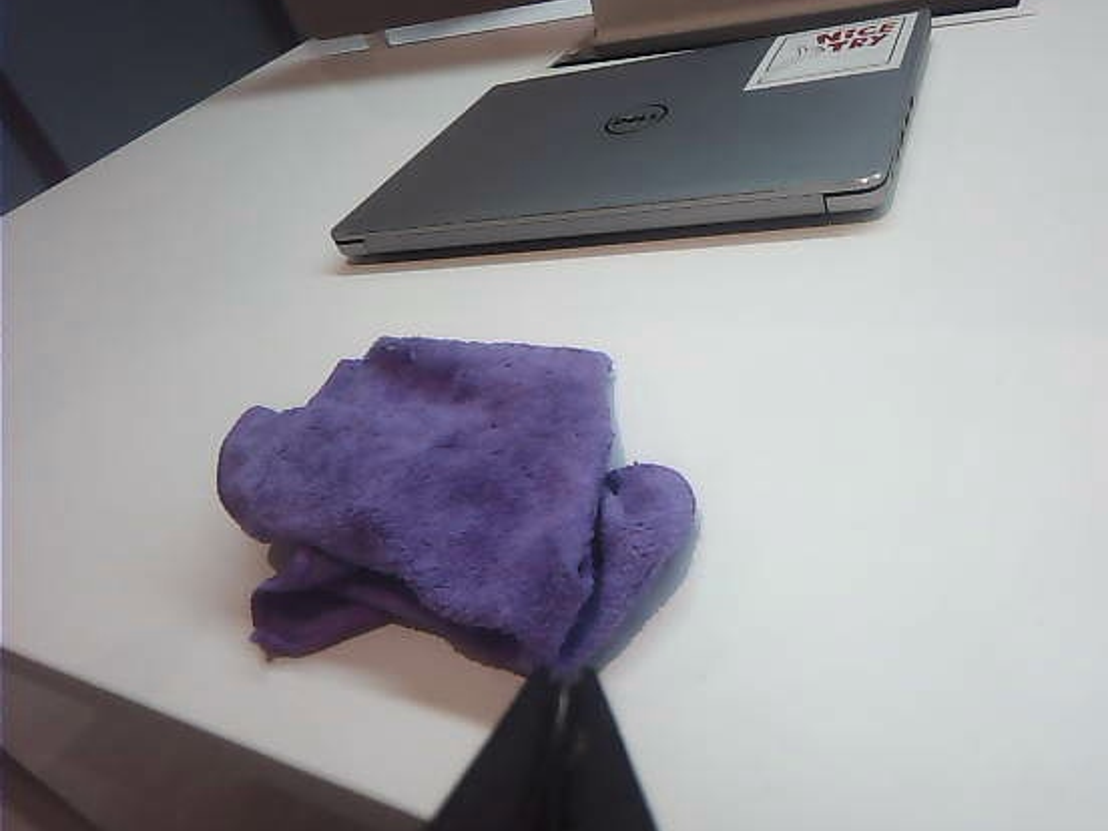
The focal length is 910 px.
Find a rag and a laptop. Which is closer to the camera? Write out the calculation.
Rag: at (452, 496), depth ≈ 28.3 cm
Laptop: at (643, 143), depth ≈ 52.3 cm
Depths: 28.3 < 52.3
Closer: rag
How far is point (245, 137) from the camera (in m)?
0.837
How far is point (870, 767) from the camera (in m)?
0.216
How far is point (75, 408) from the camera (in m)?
0.480
